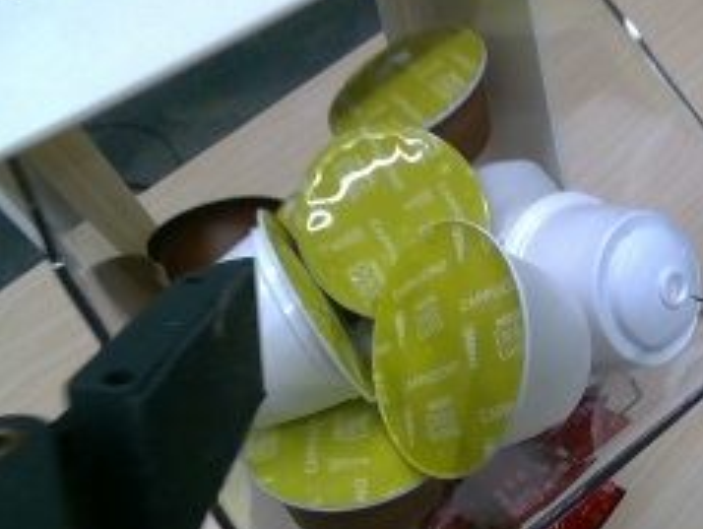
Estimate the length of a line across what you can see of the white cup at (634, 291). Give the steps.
Real span ≈ 5.1 cm
Edges: (559, 192), (678, 350)
Span in the image = √((678 - 559)² + (350 - 192)²) = 198 px
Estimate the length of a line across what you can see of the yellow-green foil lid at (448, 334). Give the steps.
Real span ≈ 5.2 cm
Edges: (448, 223), (448, 477)
Span in the image = 477 - 223 = 254 px
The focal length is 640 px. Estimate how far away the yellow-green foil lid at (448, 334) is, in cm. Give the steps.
Distance from the camera = focal length · real span / span in the image = 640 · 5.2 / 254 = 13.1 cm
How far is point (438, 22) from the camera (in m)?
0.208
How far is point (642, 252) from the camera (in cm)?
14.7
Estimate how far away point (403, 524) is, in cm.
14.3
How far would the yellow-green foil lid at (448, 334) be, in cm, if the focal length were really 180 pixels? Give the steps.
Distance from the camera = focal length · real span / span in the image = 180 · 5.2 / 254 = 3.7 cm
